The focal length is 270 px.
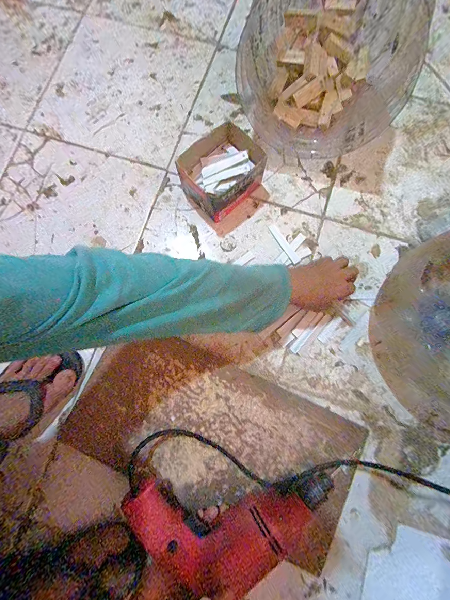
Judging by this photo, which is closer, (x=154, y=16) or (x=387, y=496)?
(x=387, y=496)

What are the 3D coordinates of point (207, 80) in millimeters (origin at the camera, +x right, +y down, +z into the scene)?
(-35, -428, 525)

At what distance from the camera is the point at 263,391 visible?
1.352 ft

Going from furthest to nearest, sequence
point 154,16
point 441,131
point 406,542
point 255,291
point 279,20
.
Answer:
1. point 154,16
2. point 441,131
3. point 279,20
4. point 406,542
5. point 255,291

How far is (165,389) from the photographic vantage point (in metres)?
0.410

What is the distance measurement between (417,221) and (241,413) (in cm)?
44.6

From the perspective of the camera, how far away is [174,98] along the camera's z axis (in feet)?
1.696

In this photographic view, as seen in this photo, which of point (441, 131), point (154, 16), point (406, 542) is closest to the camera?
point (406, 542)

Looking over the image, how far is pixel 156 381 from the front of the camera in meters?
0.411

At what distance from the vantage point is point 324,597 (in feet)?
1.225

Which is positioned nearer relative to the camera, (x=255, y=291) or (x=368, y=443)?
(x=255, y=291)

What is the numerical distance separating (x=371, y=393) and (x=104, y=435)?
416mm

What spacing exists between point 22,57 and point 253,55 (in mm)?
468

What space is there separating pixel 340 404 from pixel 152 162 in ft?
1.740

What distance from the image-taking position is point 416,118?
0.508 meters

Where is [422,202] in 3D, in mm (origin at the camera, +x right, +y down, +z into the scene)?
(353, -174, 480)

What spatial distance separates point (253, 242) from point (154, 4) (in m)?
0.564

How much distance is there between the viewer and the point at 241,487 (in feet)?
1.254

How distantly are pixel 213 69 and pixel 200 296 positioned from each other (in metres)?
0.514

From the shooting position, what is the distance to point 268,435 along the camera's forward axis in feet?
1.315

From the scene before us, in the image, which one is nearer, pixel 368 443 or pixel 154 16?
pixel 368 443

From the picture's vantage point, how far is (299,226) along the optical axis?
1.561ft

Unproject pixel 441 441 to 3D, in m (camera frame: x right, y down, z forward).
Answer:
(0.333, 0.217, 0.412)
